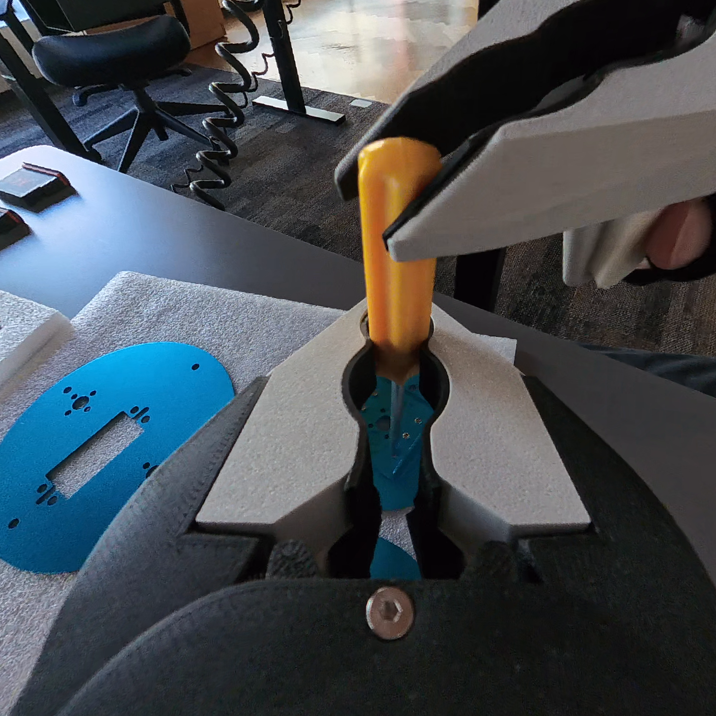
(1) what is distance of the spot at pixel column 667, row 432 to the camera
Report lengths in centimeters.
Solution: 17.6
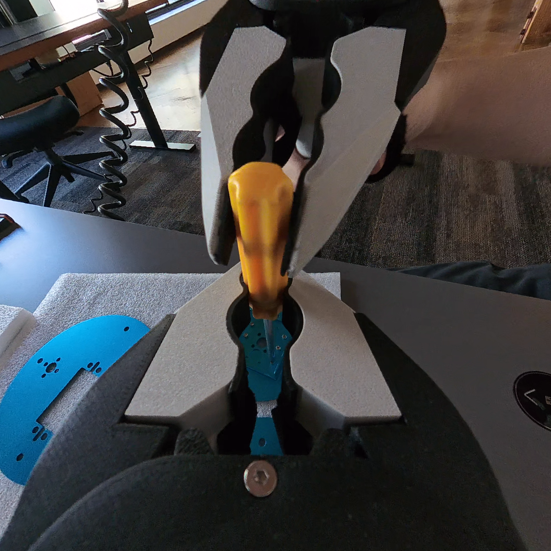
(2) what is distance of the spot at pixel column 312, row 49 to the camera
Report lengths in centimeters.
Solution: 12.8
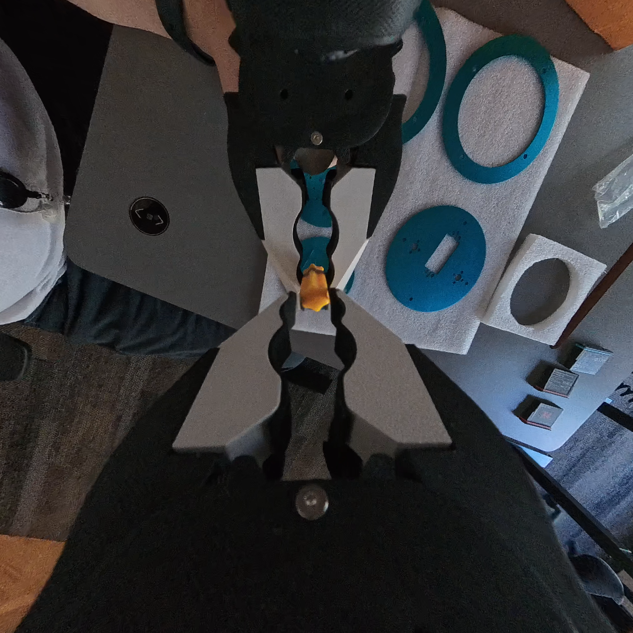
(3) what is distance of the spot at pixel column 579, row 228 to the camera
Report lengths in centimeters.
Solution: 31.9
